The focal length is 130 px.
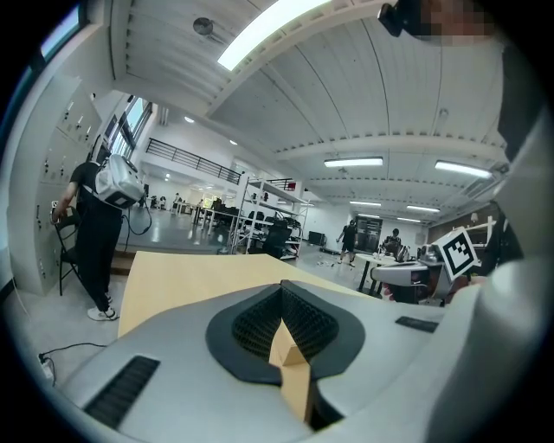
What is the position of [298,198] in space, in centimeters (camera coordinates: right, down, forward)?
(54.5, -59.6, 346.1)

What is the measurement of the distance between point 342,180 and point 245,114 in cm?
321.9

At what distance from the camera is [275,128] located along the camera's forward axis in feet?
7.189

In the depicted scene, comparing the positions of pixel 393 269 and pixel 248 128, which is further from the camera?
pixel 248 128

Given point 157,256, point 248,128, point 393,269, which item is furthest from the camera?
point 248,128

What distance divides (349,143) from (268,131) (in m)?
1.556

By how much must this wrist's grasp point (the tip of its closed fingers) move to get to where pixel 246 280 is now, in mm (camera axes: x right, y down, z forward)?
(-168, 251, 503)

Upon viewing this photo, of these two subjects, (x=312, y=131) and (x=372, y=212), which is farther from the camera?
(x=372, y=212)

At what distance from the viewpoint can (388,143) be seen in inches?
61.19

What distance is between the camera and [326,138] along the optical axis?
2.131 meters

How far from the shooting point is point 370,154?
220.1 cm

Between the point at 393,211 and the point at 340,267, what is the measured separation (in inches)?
150.34

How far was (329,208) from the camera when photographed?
5.299 metres

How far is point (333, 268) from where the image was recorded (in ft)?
11.633

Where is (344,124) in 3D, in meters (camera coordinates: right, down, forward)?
(1.056, -1.546, 1.675)

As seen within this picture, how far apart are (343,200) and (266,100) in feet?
14.914

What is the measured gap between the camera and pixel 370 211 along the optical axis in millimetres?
5112

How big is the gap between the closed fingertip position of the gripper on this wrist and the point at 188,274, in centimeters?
59.6

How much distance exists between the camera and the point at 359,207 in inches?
202.57

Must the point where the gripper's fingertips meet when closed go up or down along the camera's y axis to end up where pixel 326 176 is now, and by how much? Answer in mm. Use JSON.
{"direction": "up", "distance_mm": 1446}

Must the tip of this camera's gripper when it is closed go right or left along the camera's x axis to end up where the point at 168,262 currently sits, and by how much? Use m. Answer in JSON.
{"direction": "left", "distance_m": 0.553}

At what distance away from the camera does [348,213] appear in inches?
194.31

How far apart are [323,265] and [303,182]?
8.981ft

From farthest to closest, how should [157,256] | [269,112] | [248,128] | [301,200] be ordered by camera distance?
[301,200], [248,128], [269,112], [157,256]

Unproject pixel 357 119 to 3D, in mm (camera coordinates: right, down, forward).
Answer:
(1188, -1518, 1492)

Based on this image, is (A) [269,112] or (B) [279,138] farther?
(B) [279,138]

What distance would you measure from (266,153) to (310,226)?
12.141 ft
